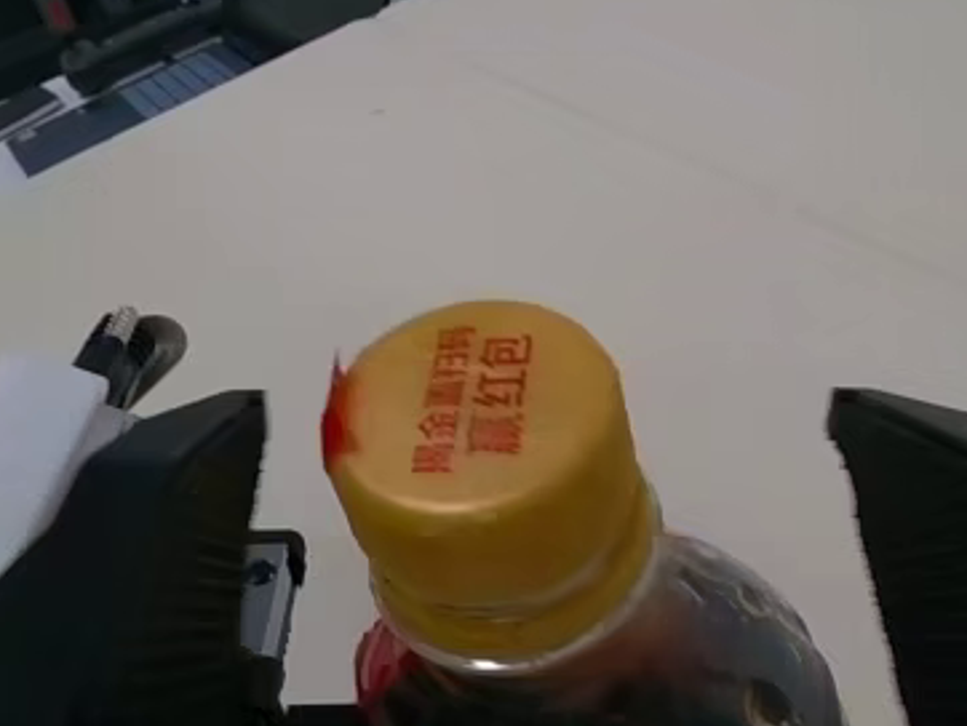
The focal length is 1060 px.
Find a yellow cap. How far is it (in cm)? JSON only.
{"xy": [482, 457], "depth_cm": 8.7}
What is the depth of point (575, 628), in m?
0.10
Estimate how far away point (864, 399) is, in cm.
9.6
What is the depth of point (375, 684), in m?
0.12
